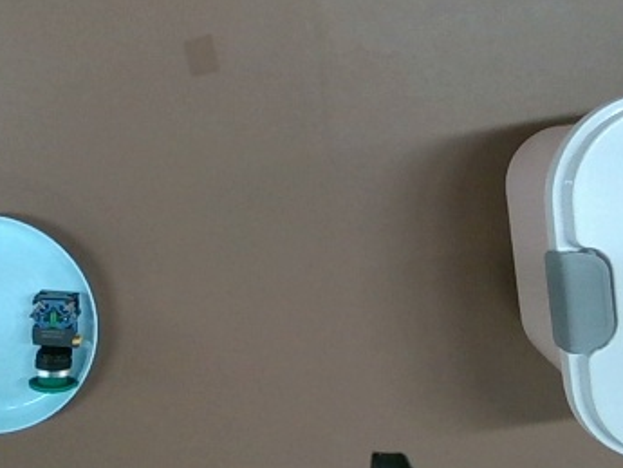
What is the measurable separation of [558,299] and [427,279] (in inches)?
6.15

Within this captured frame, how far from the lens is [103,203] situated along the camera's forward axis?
1.822 ft

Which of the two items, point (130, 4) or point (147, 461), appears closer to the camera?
point (130, 4)

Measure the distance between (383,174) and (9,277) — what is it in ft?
1.047

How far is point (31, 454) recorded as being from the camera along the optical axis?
580 millimetres

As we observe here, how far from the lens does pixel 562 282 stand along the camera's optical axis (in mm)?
454

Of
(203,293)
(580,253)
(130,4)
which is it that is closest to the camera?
(580,253)

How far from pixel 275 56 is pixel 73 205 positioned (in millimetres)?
203

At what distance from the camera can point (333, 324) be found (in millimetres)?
598

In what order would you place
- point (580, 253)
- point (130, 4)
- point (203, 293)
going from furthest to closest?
point (203, 293), point (130, 4), point (580, 253)

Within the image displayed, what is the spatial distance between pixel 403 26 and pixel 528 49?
10.3 cm

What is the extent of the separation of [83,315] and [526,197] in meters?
0.352

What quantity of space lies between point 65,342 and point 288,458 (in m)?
0.215

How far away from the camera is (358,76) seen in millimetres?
568

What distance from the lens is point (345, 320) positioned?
0.599 m

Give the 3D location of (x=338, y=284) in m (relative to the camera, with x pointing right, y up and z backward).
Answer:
(0.021, -0.042, -0.593)

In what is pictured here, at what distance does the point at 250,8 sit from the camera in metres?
0.547

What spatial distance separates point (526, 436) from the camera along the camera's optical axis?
638 millimetres

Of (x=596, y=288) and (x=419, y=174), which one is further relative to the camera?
(x=419, y=174)

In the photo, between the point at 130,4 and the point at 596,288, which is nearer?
the point at 596,288

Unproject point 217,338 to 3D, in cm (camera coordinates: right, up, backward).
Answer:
(-8.0, -8.8, -58.7)

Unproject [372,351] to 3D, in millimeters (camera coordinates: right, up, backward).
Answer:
(50, -98, -607)

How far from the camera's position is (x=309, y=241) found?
0.584m
